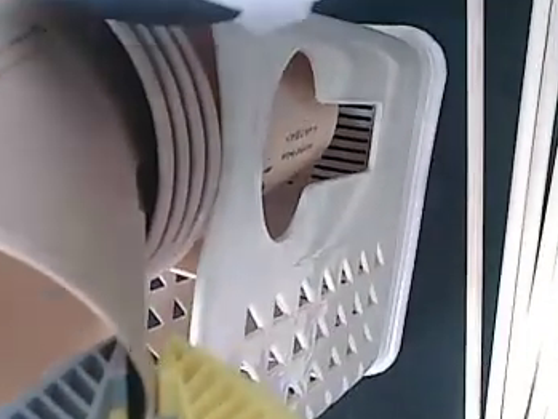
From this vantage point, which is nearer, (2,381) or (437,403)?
(2,381)

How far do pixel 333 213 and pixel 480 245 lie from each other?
87 mm

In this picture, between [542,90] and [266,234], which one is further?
[542,90]

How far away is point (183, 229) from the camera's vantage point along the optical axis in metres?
0.162

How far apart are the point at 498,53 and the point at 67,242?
20.0 centimetres

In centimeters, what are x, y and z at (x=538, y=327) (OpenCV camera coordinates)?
(9.4, 4.3, 28.1)

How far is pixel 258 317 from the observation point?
0.196m

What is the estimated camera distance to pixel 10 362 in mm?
186

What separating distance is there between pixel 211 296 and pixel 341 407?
0.177 m

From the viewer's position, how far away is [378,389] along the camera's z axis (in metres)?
0.318

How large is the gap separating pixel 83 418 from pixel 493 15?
0.713 ft

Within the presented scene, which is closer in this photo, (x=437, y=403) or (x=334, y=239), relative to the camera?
(x=334, y=239)

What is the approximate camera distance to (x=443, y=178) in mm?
295

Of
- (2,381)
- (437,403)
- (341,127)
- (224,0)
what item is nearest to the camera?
(224,0)

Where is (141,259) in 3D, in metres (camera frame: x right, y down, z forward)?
(-0.030, 0.011, 0.158)

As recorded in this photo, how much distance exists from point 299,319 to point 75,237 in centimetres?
10.3

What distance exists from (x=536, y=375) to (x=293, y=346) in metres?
0.110

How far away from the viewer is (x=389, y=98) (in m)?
0.249

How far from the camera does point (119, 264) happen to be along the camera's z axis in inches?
5.77

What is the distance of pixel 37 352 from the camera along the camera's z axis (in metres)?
0.187

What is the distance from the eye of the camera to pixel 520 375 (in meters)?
0.285

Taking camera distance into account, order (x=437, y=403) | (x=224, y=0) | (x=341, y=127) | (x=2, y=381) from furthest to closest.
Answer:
(x=437, y=403), (x=341, y=127), (x=2, y=381), (x=224, y=0)

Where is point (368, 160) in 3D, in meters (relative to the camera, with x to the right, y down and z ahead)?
(0.029, -0.016, 0.245)
